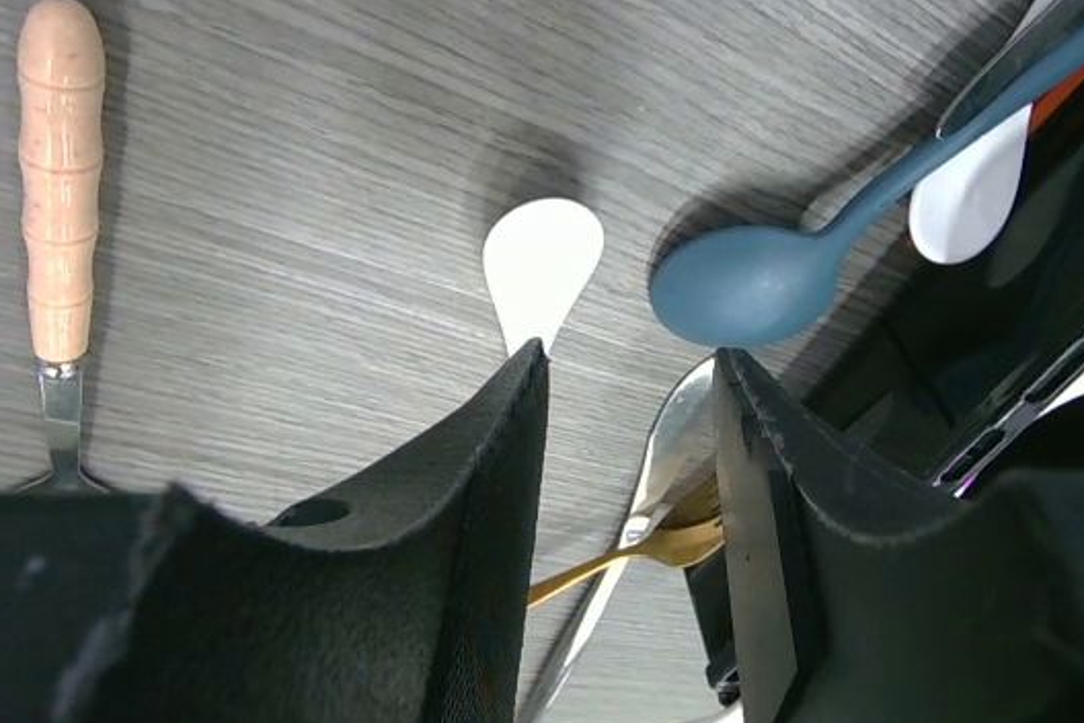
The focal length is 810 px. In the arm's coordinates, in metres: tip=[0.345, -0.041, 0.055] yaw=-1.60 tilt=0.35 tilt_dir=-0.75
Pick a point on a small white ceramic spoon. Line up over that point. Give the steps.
Small white ceramic spoon: pixel (545, 247)
Spot straight below the gripper: (601, 259)
Gap right in the picture: about -0.012 m
Gap up in the picture: about 0.006 m
Picture right, in the arm's axes = (cos(yaw), sin(yaw)) = (cos(-1.60), sin(-1.60)) = (-0.029, -1.000)
Picture up, in the arm's axes = (-sin(yaw), cos(yaw)) = (1.000, -0.029)
Move = gap right * picture right + gap up * picture up = -0.012 * (-0.029, -1.000) + 0.006 * (1.000, -0.029) = (0.006, 0.012) m
Goal = tip + move = (0.345, -0.041) + (0.006, 0.012) = (0.351, -0.029) m
Length of the move = sqrt(0.006^2 + 0.012^2) = 0.013 m
Already lined up (within 0.02 m)? 0.013 < 0.02, so yes
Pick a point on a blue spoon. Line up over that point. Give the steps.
Blue spoon: pixel (742, 286)
Spot straight below the gripper: (601, 259)
Gap right in the picture: about 0.032 m
Gap up in the picture: about -0.011 m
Picture right, in the arm's axes = (cos(yaw), sin(yaw)) = (cos(-1.60), sin(-1.60)) = (-0.029, -1.000)
Picture up, in the arm's axes = (-sin(yaw), cos(yaw)) = (1.000, -0.029)
Move = gap right * picture right + gap up * picture up = 0.032 * (-0.029, -1.000) + (-0.011) * (1.000, -0.029) = (-0.012, -0.032) m
Goal = tip + move = (0.345, -0.041) + (-0.012, -0.032) = (0.333, -0.073) m
Length of the move = sqrt((-0.012)^2 + (-0.032)^2) = 0.034 m
Already lined up (within 0.02 m)? 0.034 >= 0.02, so no
